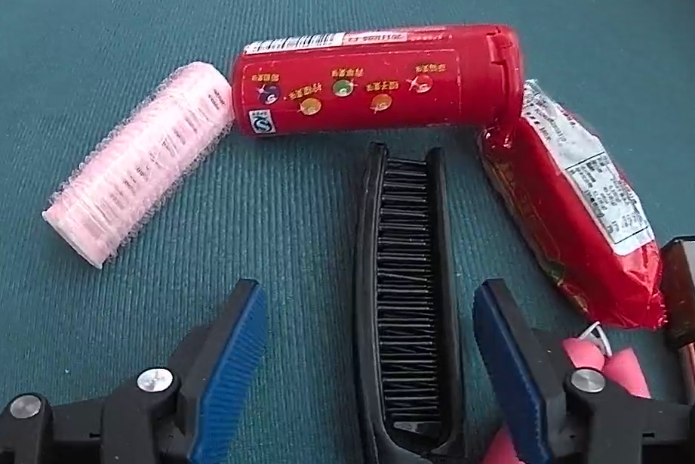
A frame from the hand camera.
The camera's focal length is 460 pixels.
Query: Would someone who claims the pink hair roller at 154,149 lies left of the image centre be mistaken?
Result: no
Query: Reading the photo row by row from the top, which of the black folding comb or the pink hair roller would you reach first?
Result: the pink hair roller
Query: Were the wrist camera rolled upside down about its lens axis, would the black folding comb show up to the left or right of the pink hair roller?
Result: left
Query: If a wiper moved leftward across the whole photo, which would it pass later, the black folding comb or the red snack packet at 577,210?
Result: the black folding comb
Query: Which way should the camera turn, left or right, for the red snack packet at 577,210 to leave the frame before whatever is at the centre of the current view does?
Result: left
